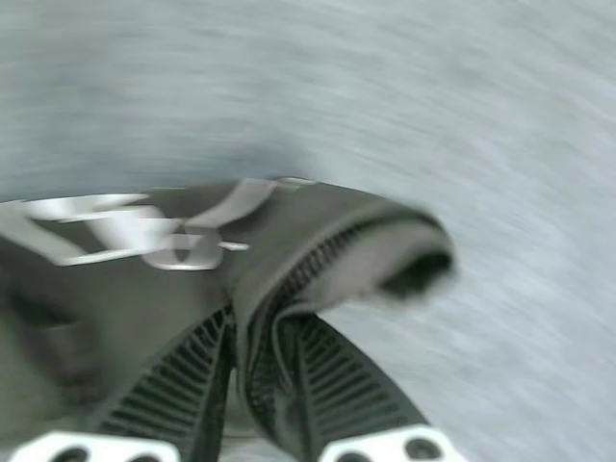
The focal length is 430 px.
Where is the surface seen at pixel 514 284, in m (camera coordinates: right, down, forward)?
(0.097, 0.026, 0.211)

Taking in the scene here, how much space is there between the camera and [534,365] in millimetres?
207

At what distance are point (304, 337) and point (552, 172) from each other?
17.0 cm

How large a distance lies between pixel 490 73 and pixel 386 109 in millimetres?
55

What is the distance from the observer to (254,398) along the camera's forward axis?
117 millimetres

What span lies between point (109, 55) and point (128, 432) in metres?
0.217

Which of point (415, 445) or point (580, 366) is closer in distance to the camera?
point (415, 445)

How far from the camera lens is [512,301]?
0.210m

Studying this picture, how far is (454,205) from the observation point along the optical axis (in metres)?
0.217

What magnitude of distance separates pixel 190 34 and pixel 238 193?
0.385 ft

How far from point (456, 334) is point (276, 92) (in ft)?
0.503

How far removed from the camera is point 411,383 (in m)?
0.211

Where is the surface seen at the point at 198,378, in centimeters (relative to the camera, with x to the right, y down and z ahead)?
(-2.5, 3.2, 9.4)

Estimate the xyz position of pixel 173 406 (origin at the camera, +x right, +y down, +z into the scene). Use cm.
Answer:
(-2.8, 3.5, 8.7)

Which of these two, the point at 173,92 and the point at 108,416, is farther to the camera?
the point at 173,92

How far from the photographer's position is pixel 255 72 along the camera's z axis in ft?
0.760

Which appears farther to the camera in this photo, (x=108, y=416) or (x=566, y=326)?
(x=566, y=326)

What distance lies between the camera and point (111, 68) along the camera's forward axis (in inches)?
9.24

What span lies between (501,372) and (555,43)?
16.6 centimetres

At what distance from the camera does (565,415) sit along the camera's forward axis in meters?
0.203

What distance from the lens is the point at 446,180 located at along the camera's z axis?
0.218 m
